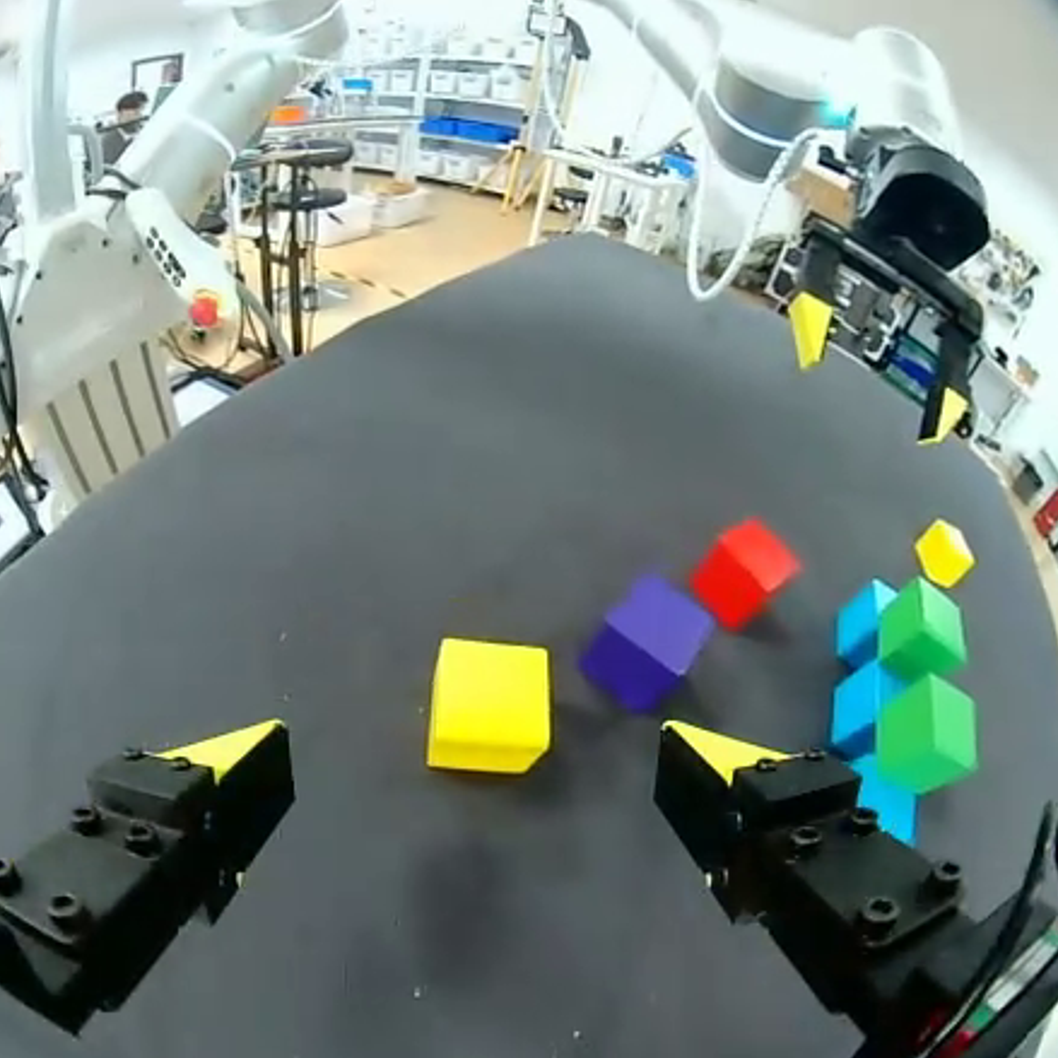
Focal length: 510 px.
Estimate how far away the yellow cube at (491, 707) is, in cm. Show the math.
Physical size ≈ 3.0 cm
Endpoints: (433, 702), (548, 712)
Size in the image = √((548 − 433)² + (712 − 702)²) = 115 px
Distance = focal length × physical size ÷ size in the image = 510 × 3.0 ÷ 115 = 13.3 cm
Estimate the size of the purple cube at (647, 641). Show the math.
Physical size ≈ 4.0 cm
Endpoints: (611, 690), (683, 596)
Size in the image = √((683 − 611)² + (690 − 596)²) = 118 px
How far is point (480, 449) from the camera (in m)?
0.241
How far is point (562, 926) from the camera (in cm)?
11.8
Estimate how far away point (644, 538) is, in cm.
22.2
